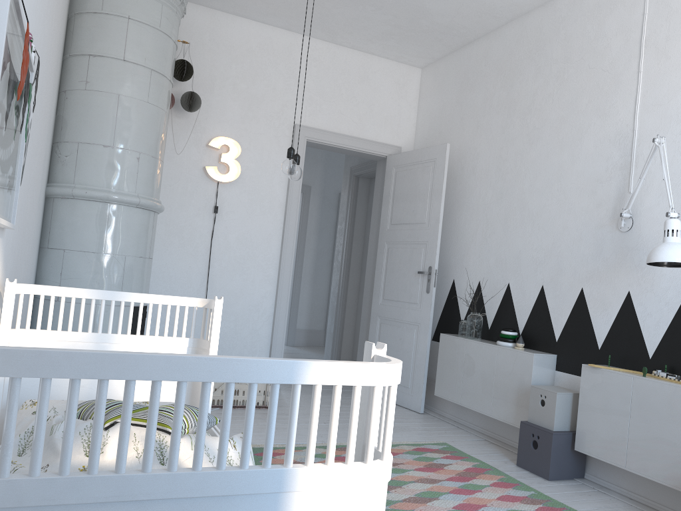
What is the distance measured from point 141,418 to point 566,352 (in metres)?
2.69

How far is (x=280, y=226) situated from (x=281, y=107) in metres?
0.97

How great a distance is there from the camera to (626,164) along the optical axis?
3227 millimetres

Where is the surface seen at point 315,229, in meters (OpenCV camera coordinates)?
(-0.34, -0.42, 8.13)

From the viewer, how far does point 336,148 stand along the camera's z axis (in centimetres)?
506

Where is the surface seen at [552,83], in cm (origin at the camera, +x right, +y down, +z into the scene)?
(137, -114, 381)

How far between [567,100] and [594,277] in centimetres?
115

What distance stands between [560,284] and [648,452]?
1123 mm

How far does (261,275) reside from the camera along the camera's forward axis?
4756 millimetres

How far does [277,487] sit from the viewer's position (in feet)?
2.58

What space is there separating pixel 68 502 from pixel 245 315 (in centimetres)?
405

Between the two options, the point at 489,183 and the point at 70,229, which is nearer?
the point at 70,229

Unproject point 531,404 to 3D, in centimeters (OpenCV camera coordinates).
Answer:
(107, 81, 331)

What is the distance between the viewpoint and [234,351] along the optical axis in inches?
184

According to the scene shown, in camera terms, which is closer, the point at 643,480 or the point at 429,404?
the point at 643,480

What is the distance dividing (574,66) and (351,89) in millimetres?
1983

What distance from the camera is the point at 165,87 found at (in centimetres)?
393

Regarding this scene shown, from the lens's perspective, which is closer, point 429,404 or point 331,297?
point 429,404

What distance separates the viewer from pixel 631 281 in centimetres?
312

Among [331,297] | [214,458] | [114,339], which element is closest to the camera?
[214,458]

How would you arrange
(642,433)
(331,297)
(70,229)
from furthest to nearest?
(331,297), (70,229), (642,433)

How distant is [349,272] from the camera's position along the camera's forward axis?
20.6 ft

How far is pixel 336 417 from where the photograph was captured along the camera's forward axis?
83 cm
